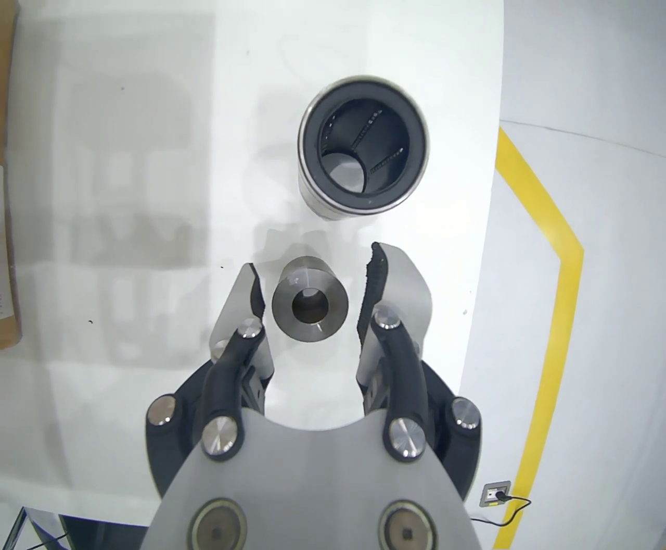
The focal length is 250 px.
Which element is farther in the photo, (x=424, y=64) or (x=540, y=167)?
(x=540, y=167)

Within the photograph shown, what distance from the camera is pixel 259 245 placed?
163 millimetres

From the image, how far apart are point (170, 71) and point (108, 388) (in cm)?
21.9

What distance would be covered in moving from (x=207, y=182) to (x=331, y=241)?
3.40 inches

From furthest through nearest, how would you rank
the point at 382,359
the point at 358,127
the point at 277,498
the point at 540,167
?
the point at 540,167 > the point at 358,127 > the point at 382,359 > the point at 277,498

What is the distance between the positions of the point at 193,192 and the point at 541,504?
5.542 ft

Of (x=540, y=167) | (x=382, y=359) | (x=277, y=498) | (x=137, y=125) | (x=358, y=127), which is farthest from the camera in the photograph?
(x=540, y=167)

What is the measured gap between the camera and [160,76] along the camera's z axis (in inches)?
5.59

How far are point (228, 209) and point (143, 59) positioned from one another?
0.340 feet

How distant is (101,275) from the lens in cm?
15.7

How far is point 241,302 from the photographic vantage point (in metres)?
0.099

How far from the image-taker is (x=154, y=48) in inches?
5.47

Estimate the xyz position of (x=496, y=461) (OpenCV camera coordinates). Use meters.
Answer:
(0.651, 0.763, 0.878)

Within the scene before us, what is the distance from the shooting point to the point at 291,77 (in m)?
0.148

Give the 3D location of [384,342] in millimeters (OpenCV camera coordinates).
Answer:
(19, 26, 82)

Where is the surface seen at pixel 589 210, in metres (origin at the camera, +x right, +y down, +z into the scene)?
(0.909, -0.182, 0.786)

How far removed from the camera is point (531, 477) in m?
0.903

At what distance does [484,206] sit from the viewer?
167 mm

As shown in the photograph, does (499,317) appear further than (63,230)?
Yes

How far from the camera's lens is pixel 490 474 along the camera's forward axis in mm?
882

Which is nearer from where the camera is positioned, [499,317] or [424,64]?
[424,64]

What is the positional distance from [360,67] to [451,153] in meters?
0.079

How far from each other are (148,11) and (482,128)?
0.734ft
